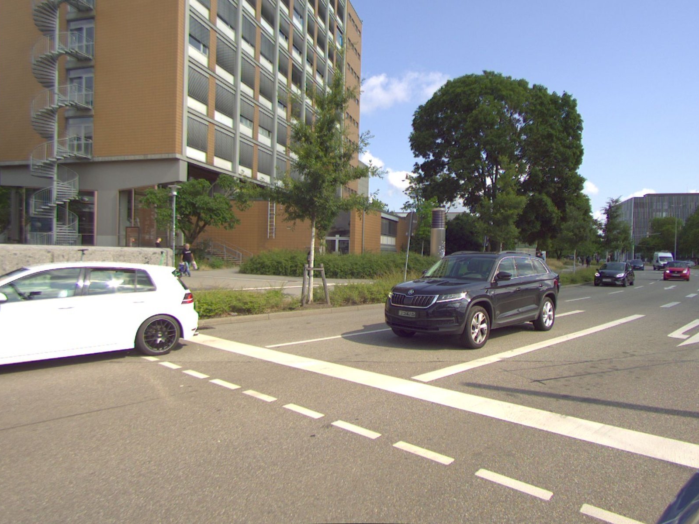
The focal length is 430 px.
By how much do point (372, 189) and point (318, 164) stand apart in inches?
92.9

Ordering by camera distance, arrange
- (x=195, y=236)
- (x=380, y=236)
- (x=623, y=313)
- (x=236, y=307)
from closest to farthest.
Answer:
(x=236, y=307)
(x=623, y=313)
(x=195, y=236)
(x=380, y=236)

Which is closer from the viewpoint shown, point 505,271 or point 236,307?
point 505,271

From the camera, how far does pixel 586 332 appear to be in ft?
28.7

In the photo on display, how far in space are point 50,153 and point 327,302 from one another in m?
29.0

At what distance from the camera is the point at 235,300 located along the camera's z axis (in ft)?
35.4

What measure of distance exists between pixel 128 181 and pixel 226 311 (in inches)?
1021

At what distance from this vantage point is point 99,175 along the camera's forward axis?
33.2 m

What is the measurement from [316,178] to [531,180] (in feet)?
107

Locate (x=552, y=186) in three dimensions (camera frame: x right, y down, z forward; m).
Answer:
(17.61, -6.27, 36.95)

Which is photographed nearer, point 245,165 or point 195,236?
point 195,236

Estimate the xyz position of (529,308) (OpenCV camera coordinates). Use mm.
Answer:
(3592, 890, 8566)

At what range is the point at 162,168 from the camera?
3141cm

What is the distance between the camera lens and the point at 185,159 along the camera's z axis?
31.9 m

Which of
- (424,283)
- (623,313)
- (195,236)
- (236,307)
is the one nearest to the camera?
(424,283)

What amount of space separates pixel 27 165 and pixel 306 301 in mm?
34515

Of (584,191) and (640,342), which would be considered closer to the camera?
(640,342)

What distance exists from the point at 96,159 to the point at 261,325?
29749 mm

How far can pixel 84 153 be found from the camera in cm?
3641

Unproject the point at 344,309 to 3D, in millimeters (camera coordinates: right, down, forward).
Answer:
(-150, 1333, 12562)

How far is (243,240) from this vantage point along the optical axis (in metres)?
33.9

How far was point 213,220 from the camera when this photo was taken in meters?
28.7

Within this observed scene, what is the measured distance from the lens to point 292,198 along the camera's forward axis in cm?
1249
